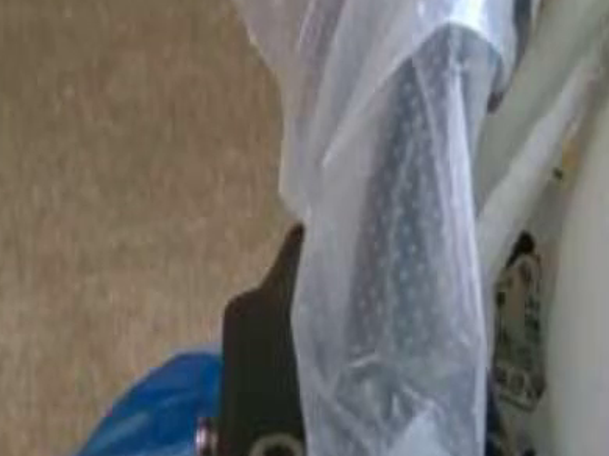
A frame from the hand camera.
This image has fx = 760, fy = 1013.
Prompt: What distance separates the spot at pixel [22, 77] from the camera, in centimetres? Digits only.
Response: 55

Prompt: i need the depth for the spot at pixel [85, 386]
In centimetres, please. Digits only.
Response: 47

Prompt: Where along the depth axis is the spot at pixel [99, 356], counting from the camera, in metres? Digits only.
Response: 0.48

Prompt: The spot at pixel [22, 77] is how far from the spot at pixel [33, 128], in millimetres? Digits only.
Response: 37

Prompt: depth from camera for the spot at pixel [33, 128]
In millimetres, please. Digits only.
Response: 538

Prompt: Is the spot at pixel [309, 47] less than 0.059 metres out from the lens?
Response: no

